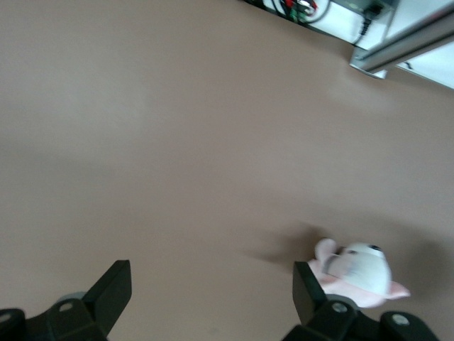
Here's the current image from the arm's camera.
Operator: Horizontal alignment with the plush at (357, 273) requires moving which way, left or right?
Robot: right
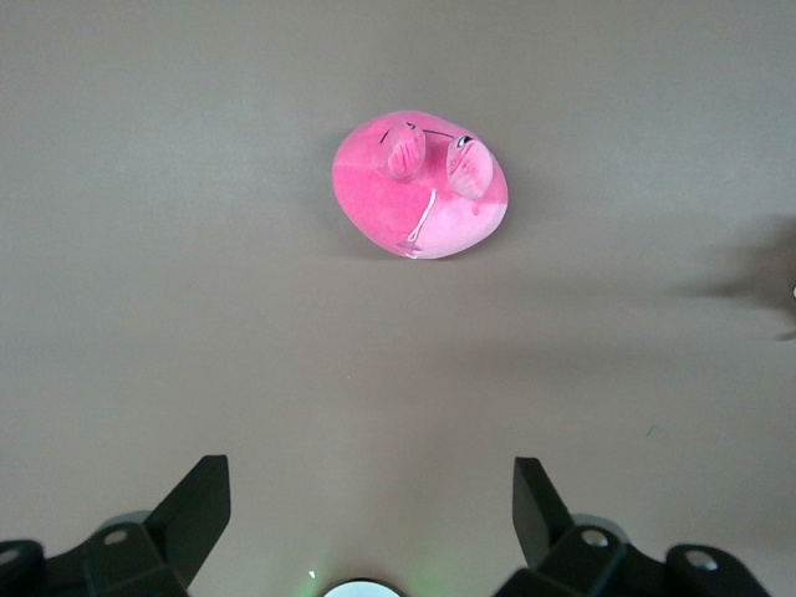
Operator: Horizontal alignment with the plush at (418, 183) requires moving which way, left or right?
Robot: right
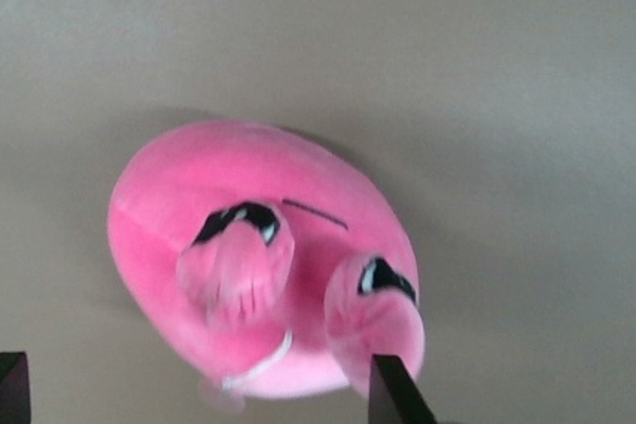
Operator: Horizontal alignment with the plush at (262, 253) requires moving which way, left or right?
Robot: right
